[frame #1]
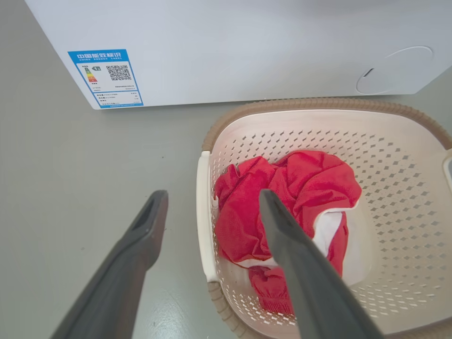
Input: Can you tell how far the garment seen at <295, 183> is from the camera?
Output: The distance from the camera to the garment seen at <295, 183> comes out to 0.314 m.
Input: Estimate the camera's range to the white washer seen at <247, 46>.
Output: As far as I can tell, the white washer seen at <247, 46> is 0.282 m from the camera.
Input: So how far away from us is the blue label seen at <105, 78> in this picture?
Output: From where the picture was taken, the blue label seen at <105, 78> is about 0.297 m away.
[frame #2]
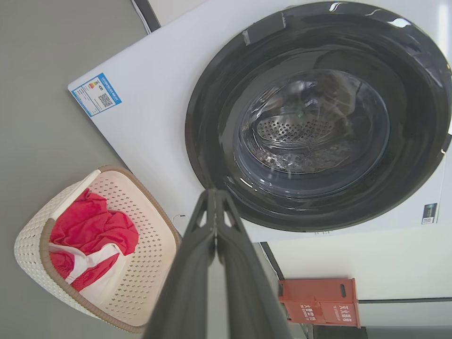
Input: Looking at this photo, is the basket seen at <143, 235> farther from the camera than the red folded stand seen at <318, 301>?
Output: Nope.
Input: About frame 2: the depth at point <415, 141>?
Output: Relative to the camera, point <415, 141> sits at a depth of 0.404 m.
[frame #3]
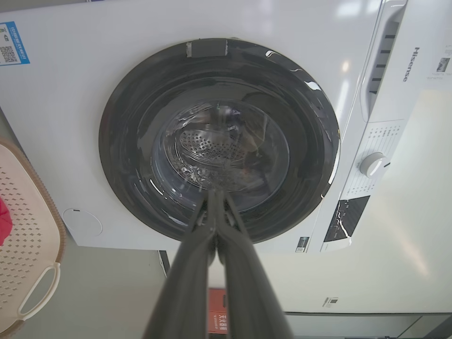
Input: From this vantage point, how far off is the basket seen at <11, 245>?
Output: The basket seen at <11, 245> lies at roughly 0.450 m from the camera.
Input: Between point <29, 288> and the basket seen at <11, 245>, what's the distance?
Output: The segment joining point <29, 288> and the basket seen at <11, 245> has a length of 0.107 m.
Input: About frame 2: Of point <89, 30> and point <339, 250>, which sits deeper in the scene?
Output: For point <89, 30> versus point <339, 250>, the deeper object is point <339, 250>.
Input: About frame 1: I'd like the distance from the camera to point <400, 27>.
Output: Looking through the camera, point <400, 27> is about 0.284 m away.
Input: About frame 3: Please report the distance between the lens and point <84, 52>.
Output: Measured from the camera, point <84, 52> is 0.373 m away.
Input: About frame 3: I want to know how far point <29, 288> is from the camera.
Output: The camera sees point <29, 288> at a depth of 0.409 m.
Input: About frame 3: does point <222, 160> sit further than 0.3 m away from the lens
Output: Yep.
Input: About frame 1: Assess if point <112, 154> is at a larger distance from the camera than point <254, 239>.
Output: Yep.
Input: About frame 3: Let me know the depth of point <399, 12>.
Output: The camera is separated from point <399, 12> by 0.327 m.
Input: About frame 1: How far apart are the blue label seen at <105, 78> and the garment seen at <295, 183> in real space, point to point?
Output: From the blue label seen at <105, 78> to the garment seen at <295, 183> it is 0.291 m.
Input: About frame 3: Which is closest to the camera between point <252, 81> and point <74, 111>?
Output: Of point <252, 81> and point <74, 111>, the one in front from the camera's view is point <252, 81>.
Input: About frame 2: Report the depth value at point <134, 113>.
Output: Point <134, 113> sits 0.504 m from the camera.
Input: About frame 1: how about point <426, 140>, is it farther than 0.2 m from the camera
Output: Yep.
